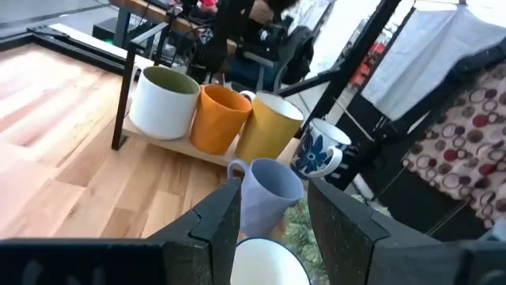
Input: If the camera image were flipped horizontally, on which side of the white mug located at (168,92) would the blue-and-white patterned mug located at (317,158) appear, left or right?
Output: left
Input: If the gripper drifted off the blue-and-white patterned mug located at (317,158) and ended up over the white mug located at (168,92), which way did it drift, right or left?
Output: left
